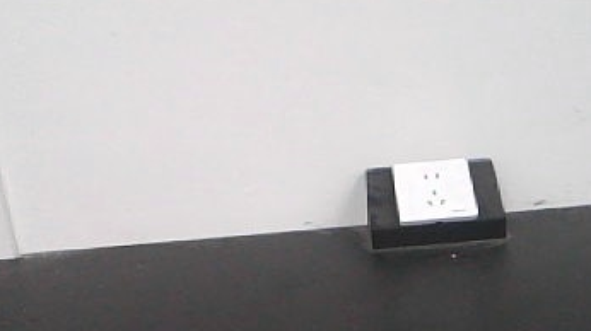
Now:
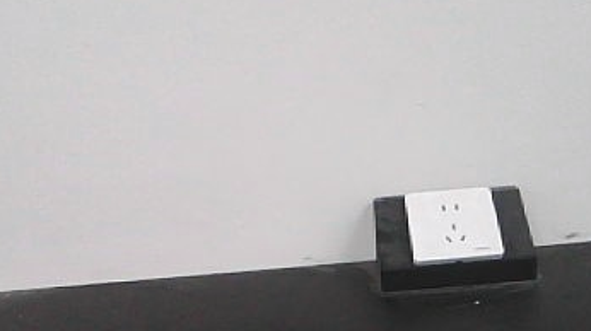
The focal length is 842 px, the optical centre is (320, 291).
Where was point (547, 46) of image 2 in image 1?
[515, 36]
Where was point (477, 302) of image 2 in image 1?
[454, 257]
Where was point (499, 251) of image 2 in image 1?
[474, 213]
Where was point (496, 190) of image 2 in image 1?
[472, 161]
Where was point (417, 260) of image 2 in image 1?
[403, 221]
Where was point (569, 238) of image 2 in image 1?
[536, 204]
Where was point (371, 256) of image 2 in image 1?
[363, 221]
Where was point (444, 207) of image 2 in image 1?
[427, 176]
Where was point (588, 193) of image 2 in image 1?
[553, 165]
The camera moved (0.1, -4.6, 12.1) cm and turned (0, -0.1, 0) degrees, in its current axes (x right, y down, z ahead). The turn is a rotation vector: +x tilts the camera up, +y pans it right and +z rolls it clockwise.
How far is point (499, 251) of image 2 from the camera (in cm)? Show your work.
In image 1: (474, 213)
Lens distortion: small
With the camera's turn undone = (474, 213) rotated by (0, 0.1, 0) degrees = (476, 213)
Disparity in y = 213 - 251 = -38 px
Pixels from centre = 213 - 291 = -78 px
Depth = (focal length * move down - pixels from centre * move ahead) / disparity = (842 * (-4.6) - (-78) * 12.1) / (-38) = (-3873.2 - (-943.8)) / (-38) = -2929.4 / (-38) = 77.1 cm
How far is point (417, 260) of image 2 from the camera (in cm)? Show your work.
In image 1: (403, 221)
Lens distortion: small
With the camera's turn undone = (403, 221) rotated by (0, 0.1, 0) degrees = (404, 221)
Disparity in y = 221 - 260 = -39 px
Pixels from centre = 221 - 291 = -70 px
Depth = (focal length * move down - pixels from centre * move ahead) / disparity = (842 * (-4.6) - (-70) * 12.1) / (-39) = (-3873.2 - (-847)) / (-39) = -3026.2 / (-39) = 77.6 cm
